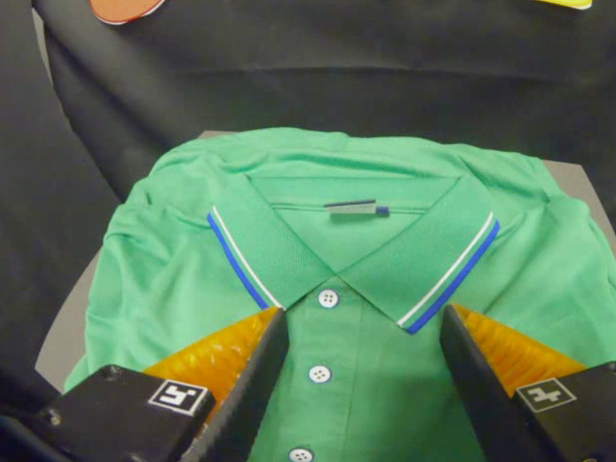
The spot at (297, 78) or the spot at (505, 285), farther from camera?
The spot at (297, 78).

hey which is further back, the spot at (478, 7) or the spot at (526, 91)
The spot at (526, 91).

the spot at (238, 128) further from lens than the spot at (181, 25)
Yes.

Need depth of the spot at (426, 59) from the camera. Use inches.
Roughly 17.2 inches.

